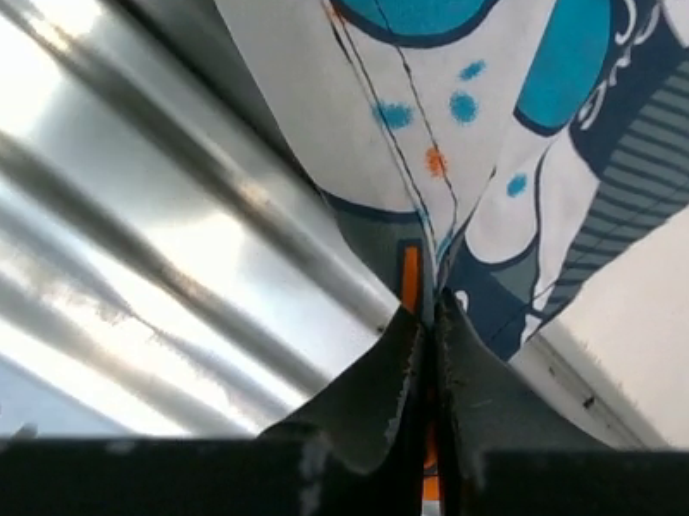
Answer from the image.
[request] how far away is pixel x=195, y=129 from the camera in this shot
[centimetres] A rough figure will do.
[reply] Looks like 20 cm.
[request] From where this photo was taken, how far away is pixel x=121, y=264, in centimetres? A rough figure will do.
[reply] Maybe 20 cm.
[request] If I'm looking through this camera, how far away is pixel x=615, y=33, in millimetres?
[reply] Pixel x=615, y=33 sits about 224 mm away.
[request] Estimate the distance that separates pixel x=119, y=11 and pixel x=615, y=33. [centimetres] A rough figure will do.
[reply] I'd say 16 cm.
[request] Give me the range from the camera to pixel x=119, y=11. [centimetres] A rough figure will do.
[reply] Estimated at 18 cm.
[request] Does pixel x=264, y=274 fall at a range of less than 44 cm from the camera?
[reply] Yes
